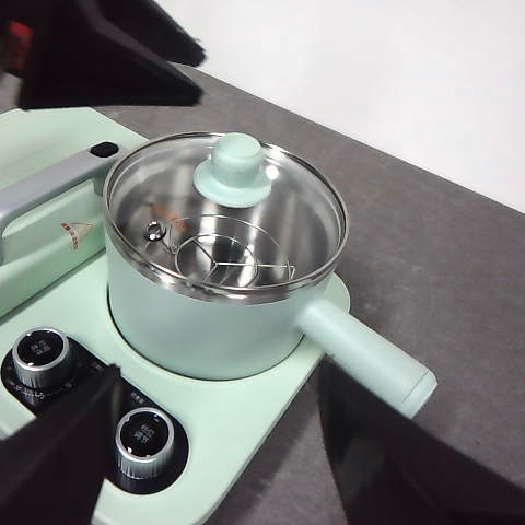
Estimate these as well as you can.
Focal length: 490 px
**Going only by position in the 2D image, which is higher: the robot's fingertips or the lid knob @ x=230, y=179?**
The lid knob @ x=230, y=179 is higher in the 2D image.

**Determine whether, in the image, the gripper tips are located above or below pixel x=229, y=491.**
The gripper tips appear above pixel x=229, y=491 in the image.

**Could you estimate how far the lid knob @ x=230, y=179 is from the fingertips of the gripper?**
The gap is 18.4 centimetres.

